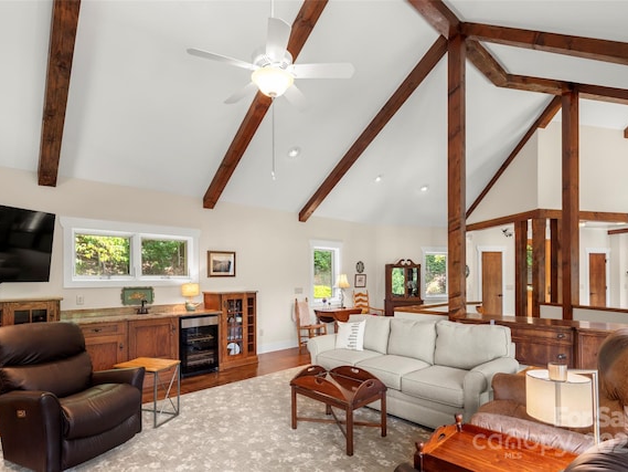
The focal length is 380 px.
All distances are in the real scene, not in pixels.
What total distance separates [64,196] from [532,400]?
5173 millimetres

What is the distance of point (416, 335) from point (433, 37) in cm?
373

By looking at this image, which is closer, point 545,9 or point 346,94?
point 545,9

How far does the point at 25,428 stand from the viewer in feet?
8.64

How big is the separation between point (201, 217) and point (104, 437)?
11.8 ft

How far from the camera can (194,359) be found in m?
5.26

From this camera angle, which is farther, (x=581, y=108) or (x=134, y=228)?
(x=581, y=108)

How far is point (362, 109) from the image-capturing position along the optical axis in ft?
18.4

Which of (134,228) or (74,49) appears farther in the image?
(134,228)

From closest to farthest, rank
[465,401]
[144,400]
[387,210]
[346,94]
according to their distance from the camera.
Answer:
[465,401] < [144,400] < [346,94] < [387,210]

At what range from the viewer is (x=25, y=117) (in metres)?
3.95

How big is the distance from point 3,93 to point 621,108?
8.75 metres

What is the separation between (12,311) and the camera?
12.8ft

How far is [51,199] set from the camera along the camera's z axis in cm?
456

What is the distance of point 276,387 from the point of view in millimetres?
4630

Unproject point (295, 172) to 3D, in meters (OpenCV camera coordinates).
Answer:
(-0.31, -1.04, 6.26)

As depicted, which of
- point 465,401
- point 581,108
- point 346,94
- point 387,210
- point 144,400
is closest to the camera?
point 465,401

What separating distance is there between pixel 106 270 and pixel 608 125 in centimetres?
886

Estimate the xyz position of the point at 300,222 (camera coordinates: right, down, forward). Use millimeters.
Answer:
(-261, -262, 7473)

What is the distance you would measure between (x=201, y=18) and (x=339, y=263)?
554cm

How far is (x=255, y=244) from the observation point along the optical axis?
6685mm

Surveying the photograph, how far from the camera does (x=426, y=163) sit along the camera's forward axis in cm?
746

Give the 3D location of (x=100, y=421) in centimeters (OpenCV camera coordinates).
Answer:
(-157, 137, 280)
